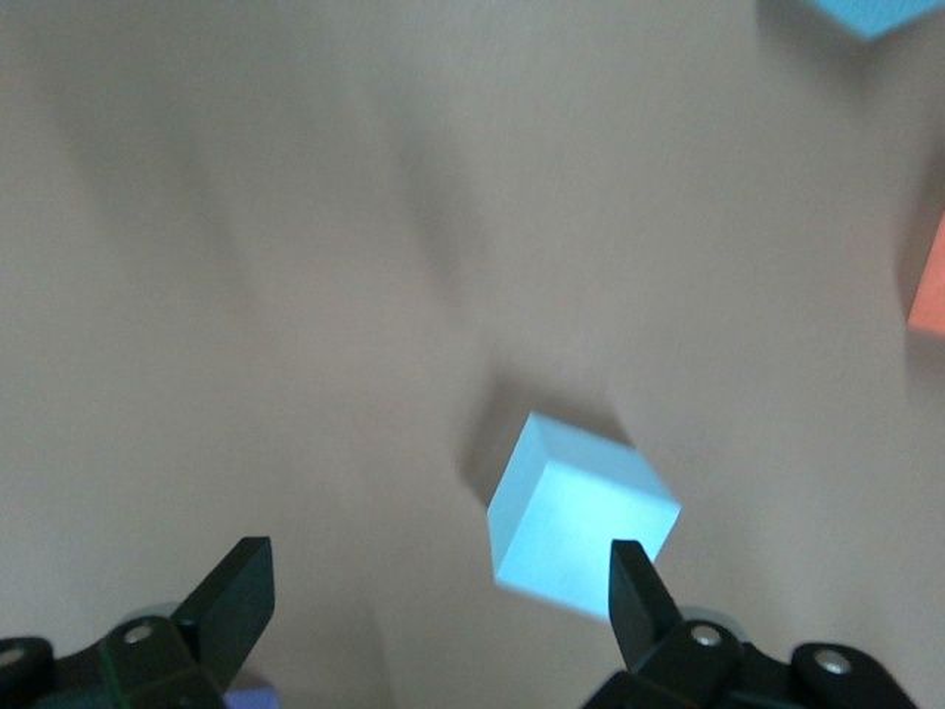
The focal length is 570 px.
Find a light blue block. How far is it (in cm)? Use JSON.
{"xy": [576, 491], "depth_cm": 23.2}
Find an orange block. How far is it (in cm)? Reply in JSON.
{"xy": [923, 306], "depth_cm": 27.4}
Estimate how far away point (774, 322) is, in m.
0.280
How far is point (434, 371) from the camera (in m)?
0.280
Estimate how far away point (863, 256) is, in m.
0.273
